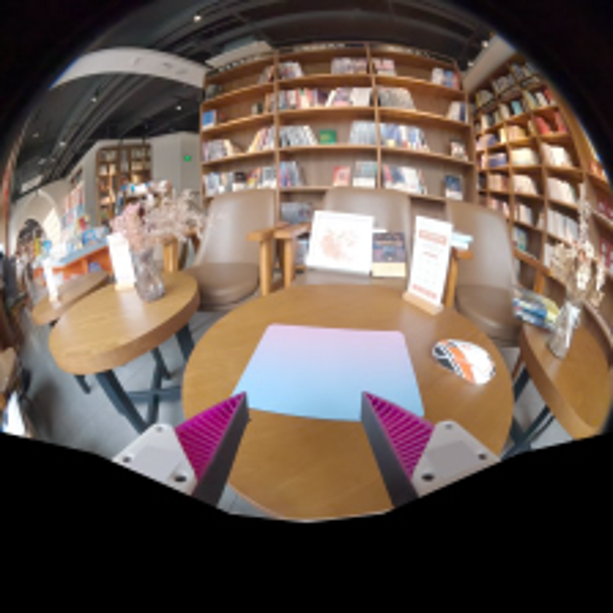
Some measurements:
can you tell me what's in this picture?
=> a robot gripper with magenta-lined fingers reaches over a round wooden table with a pink and blue mat on it, with brown chairs and tall bookshelves behind.
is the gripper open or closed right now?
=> it's open, with a wide gap between the two fingers.
Let me know the depth of point 318,253.
=> ~107.6 cm
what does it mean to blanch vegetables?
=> boil briefly, then chill in ice water
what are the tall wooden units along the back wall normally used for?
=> storing and displaying books
